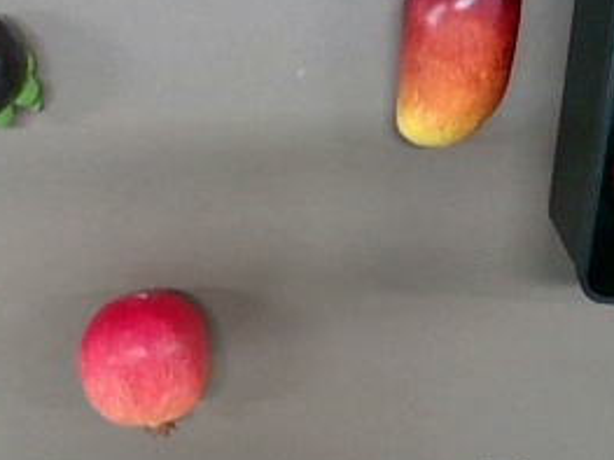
In this picture, how far from the camera is the point at column 106, row 253 in metres? Roughly is fine. Answer: 0.56 meters
Is the box set back farther from the camera than the point at column 328, row 304? It may not be in the frame, in which case answer null. Answer: no
